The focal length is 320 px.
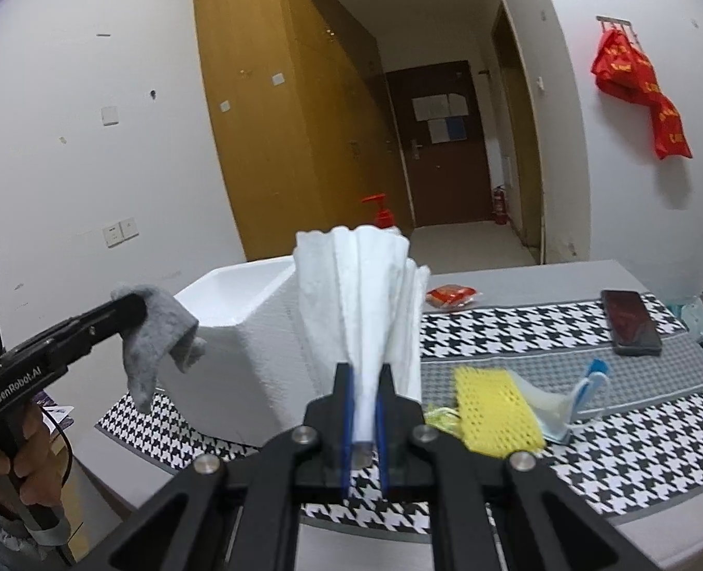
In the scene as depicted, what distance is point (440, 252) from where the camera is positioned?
119.80 inches

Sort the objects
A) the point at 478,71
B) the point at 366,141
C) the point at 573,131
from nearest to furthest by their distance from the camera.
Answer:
the point at 573,131 < the point at 366,141 < the point at 478,71

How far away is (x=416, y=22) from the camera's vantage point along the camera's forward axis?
2.726 m

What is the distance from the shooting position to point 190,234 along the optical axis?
145.0 centimetres

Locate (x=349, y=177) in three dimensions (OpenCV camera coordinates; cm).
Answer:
(-1.6, -69.2, 196.7)

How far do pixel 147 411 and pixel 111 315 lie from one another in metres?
0.060

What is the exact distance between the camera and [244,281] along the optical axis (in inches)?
16.47

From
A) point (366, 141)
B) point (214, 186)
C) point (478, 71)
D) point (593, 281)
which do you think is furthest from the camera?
point (478, 71)

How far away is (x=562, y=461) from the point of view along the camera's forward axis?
0.204 metres

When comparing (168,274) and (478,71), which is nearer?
(168,274)

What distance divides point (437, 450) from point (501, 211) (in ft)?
12.749

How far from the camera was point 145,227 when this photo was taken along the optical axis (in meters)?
1.187

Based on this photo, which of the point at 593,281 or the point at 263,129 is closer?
the point at 593,281

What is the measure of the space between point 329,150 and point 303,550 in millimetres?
1799

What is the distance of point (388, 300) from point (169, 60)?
190.2cm

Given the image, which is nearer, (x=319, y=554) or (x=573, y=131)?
(x=319, y=554)

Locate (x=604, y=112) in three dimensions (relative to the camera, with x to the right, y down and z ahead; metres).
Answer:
(1.050, -0.739, 0.860)

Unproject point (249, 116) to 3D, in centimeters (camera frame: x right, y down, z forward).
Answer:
(-55.2, -90.9, 147.6)

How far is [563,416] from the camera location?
218 millimetres

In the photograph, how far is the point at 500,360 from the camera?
0.361 meters

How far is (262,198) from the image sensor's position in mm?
1671

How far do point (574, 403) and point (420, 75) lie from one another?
13.302 ft

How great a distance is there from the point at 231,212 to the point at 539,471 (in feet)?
6.280
